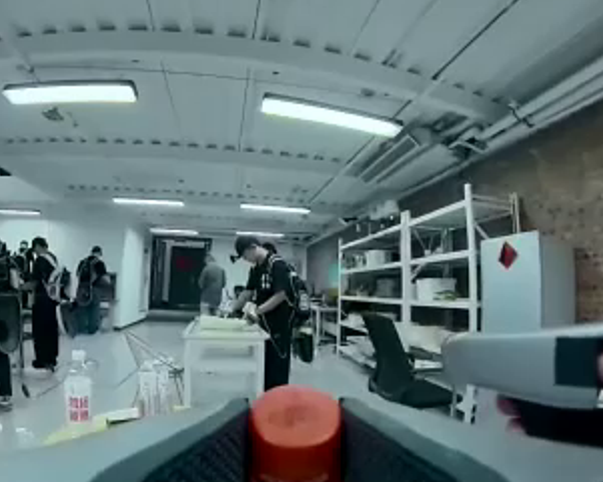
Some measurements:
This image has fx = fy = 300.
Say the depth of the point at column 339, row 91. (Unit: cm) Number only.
263.9

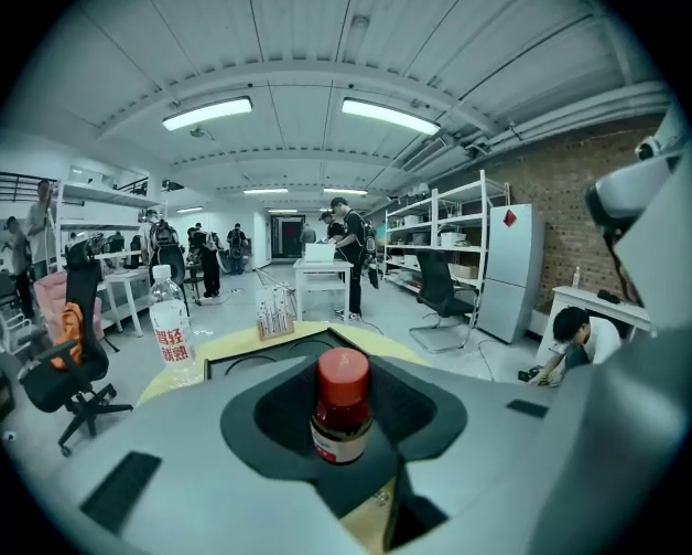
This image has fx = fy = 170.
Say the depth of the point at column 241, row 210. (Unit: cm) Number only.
448.5

